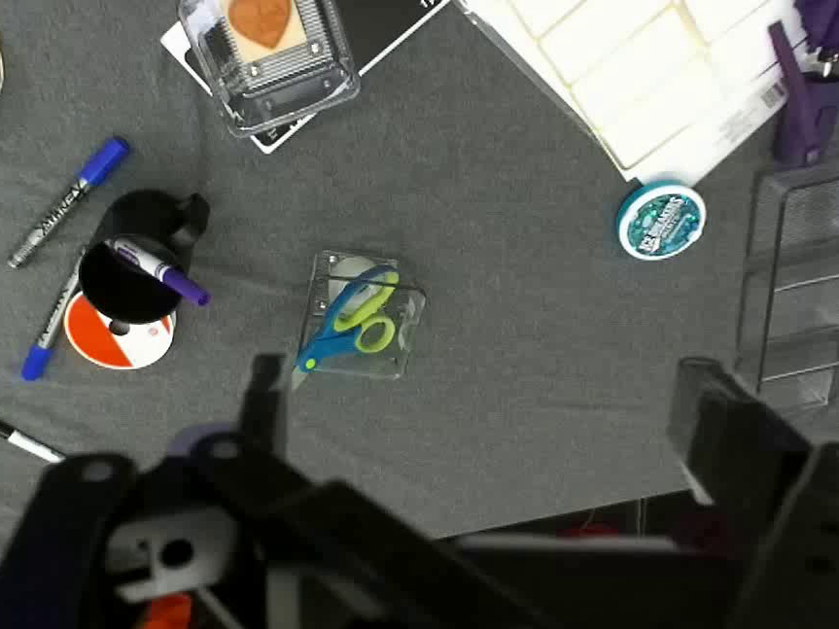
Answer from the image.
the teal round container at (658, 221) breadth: 3.3 inches
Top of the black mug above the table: 3.7 inches
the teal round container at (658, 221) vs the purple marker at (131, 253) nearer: the purple marker
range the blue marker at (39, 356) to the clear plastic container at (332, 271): 11.7 inches
